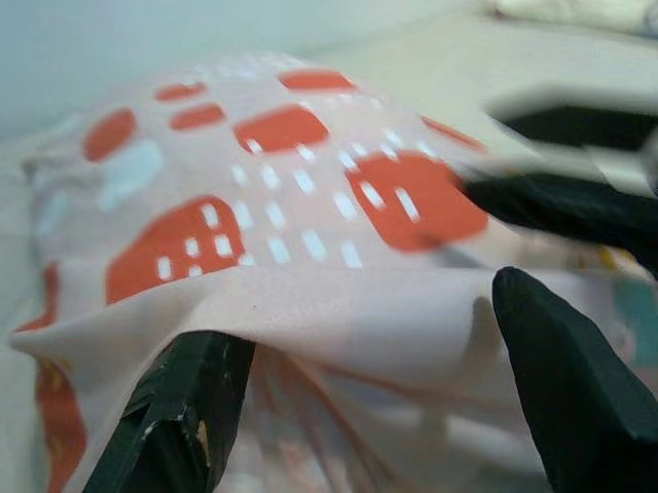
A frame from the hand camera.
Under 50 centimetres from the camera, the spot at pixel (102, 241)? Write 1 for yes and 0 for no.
1

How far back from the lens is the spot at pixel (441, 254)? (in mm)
Around 172 millimetres.

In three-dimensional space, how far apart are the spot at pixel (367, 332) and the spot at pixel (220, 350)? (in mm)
Best guess: 35 millimetres.

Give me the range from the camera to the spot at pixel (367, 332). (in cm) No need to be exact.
Around 10 centimetres.

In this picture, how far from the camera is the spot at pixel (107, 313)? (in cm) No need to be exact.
About 13 centimetres from the camera.

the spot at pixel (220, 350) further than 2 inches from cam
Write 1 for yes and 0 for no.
1

